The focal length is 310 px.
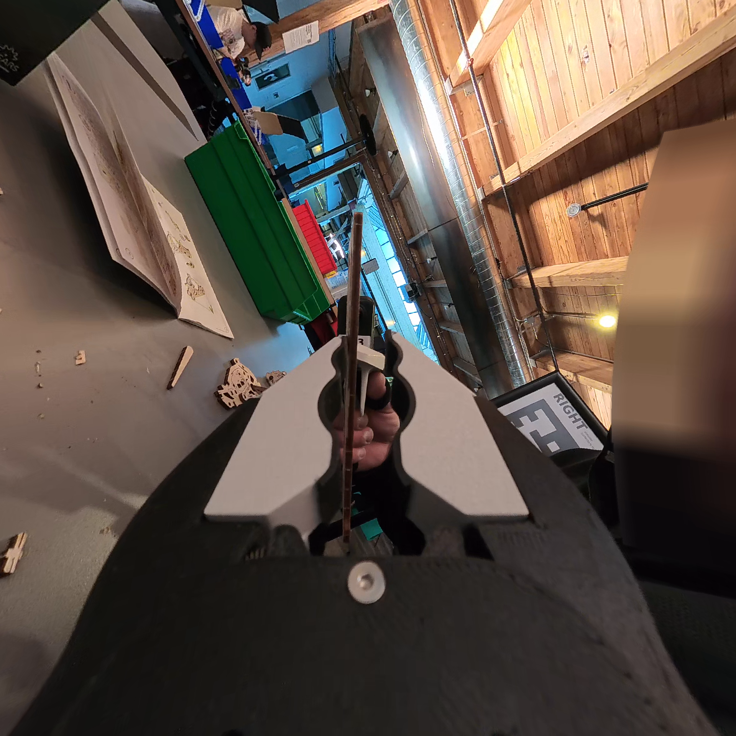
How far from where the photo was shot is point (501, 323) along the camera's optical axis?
4.130 metres

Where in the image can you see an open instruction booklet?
[139,223]

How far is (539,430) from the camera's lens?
2.348ft

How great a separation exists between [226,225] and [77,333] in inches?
15.50

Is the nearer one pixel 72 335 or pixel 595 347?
pixel 72 335

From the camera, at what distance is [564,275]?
323.3 cm

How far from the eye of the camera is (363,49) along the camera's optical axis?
3870mm

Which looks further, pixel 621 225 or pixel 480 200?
pixel 480 200

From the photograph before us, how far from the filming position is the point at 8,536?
9.7cm

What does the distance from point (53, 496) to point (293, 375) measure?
10.2 cm

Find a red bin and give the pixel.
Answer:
[314, 235]

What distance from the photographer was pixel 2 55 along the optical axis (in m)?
0.164

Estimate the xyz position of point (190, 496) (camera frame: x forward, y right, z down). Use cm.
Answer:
(6.6, -3.8, 2.8)

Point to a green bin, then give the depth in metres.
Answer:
[247,223], 0.480 metres

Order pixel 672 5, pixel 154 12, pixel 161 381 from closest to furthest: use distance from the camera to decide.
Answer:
pixel 161 381 → pixel 672 5 → pixel 154 12

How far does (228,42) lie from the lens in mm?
2782

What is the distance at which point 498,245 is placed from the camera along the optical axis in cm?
424.9

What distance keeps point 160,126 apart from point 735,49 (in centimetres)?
313.2

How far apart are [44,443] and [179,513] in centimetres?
10.2

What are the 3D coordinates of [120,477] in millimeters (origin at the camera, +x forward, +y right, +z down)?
(142, -114, 50)
